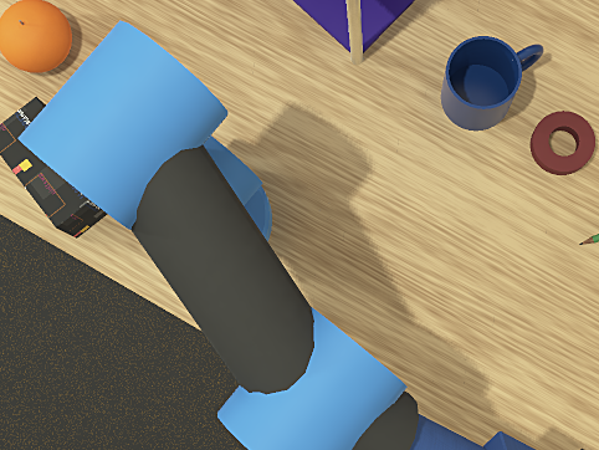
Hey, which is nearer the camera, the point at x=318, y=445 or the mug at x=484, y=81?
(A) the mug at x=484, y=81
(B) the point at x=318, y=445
(B)
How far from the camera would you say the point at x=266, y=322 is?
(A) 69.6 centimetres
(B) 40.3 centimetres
(A)
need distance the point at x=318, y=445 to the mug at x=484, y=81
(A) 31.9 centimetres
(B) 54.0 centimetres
(B)
